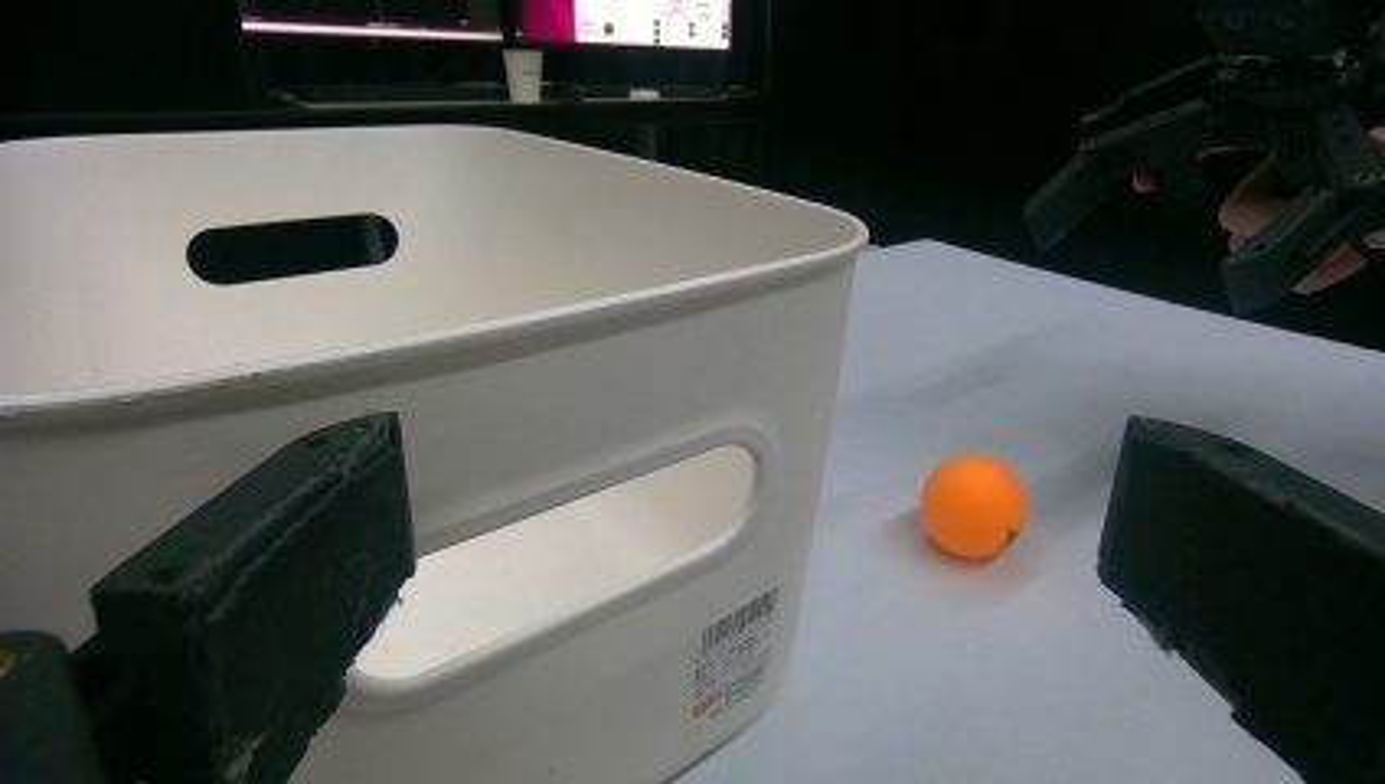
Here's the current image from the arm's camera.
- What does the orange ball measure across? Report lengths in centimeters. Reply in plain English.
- For the orange ball, the width is 3.7 centimeters.
